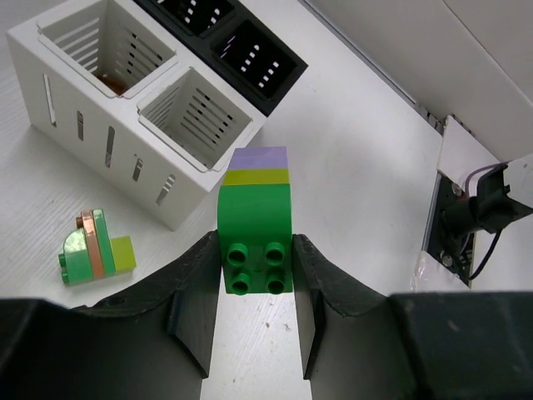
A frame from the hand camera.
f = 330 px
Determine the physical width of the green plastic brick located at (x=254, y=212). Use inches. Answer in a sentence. The true width of the green plastic brick located at (x=254, y=212) is 1.2 inches.
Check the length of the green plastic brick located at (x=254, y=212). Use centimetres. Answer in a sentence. The longest measurement of the green plastic brick located at (x=254, y=212) is around 4.8 centimetres.
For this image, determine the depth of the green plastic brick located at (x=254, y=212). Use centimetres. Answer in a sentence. Relative to the camera, the green plastic brick located at (x=254, y=212) sits at a depth of 13.8 centimetres.
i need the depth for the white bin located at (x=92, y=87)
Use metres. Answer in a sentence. Looking through the camera, the white bin located at (x=92, y=87) is about 0.251 metres away.
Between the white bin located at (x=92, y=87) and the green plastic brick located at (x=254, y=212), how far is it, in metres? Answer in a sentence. distance from the green plastic brick located at (x=254, y=212) to the white bin located at (x=92, y=87) is roughly 0.197 metres
